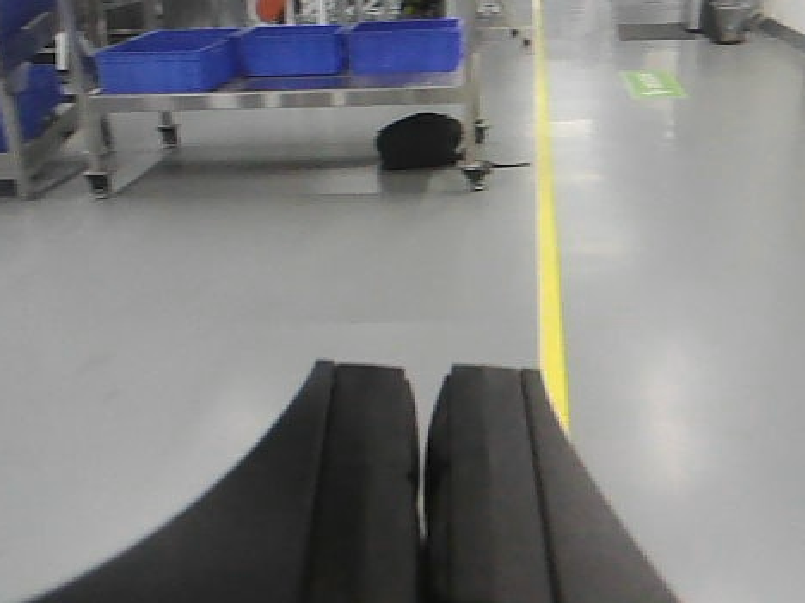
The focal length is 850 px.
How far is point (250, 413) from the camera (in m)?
1.77
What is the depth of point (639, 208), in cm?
278.5
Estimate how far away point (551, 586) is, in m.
0.08
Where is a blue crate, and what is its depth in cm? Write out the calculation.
Pixel: (169, 60)
Edges: (97, 63), (238, 59)
Apparent span = sqrt((238 - 97)**2 + (63 - 59)**2) = 141 px
Real span ~ 53.7 cm
Depth = focal length * real span / apparent span = 850 * 53.7 / 141 = 323.7 cm
